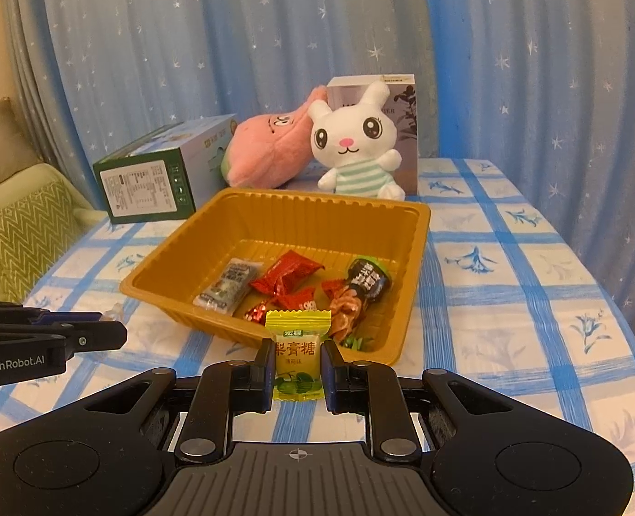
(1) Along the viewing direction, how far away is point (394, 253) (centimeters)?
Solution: 38.9
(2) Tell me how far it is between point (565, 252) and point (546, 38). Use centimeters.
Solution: 43.3
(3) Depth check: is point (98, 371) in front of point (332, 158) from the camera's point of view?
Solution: Yes
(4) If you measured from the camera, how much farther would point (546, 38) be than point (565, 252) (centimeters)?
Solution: 7.5
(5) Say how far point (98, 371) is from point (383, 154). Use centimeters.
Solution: 43.8
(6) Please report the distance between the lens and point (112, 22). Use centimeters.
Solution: 75.0
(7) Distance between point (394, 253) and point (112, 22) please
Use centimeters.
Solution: 110.8
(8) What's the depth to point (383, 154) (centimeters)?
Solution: 44.1
